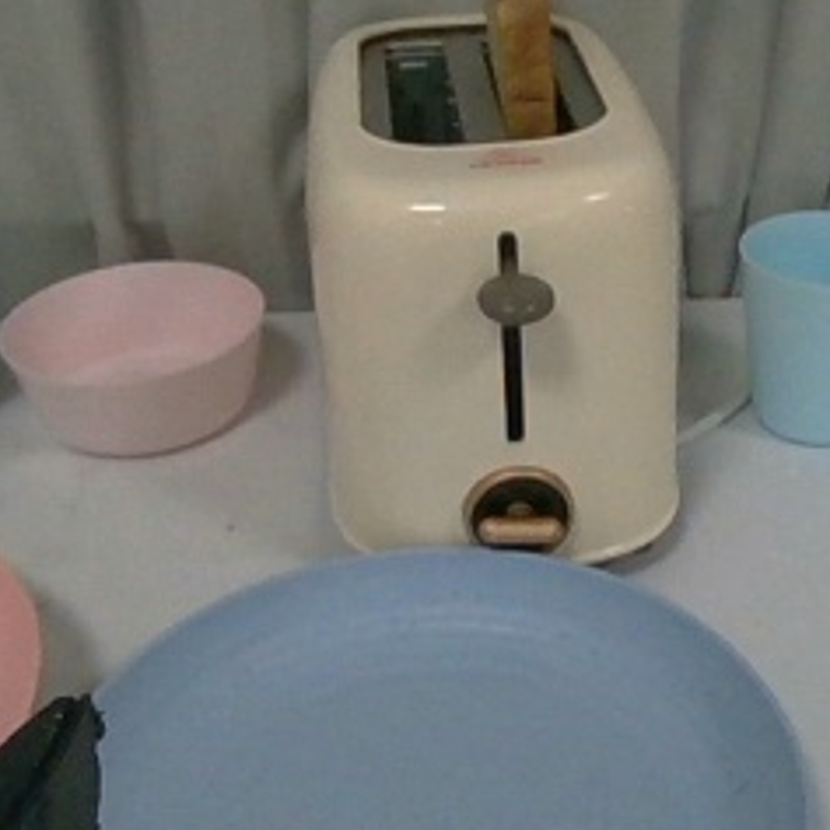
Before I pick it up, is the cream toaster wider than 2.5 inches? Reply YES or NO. YES
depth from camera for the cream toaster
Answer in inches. Roughly 17.9 inches.
